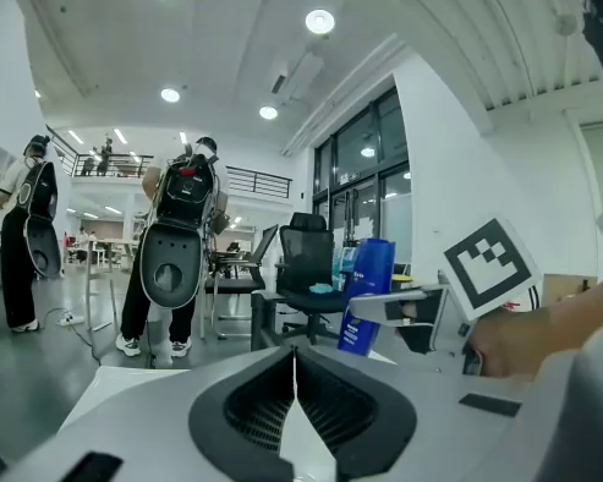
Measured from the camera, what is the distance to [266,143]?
20.130 ft

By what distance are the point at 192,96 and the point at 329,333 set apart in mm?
6613

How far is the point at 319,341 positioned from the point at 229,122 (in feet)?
21.43

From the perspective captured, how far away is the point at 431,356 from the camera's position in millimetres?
1170

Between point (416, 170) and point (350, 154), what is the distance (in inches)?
90.40

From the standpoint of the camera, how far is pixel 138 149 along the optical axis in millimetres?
4368

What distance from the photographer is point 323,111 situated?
4451mm

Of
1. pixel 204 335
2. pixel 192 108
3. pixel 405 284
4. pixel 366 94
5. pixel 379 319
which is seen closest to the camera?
pixel 379 319

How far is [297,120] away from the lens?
5.44 meters

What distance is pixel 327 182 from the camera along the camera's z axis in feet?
17.25

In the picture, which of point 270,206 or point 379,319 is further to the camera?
point 270,206

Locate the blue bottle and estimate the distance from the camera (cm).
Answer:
[363, 288], 22.2 cm

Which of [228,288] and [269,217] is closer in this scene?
[228,288]

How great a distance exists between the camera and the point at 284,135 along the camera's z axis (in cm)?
602.9

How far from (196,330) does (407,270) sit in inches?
116.98

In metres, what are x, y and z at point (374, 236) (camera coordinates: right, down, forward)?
(1.432, -0.096, 3.504)

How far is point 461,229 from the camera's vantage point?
75.35 inches

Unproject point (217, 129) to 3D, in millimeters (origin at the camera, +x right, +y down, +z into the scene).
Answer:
(-2682, -3710, 5249)
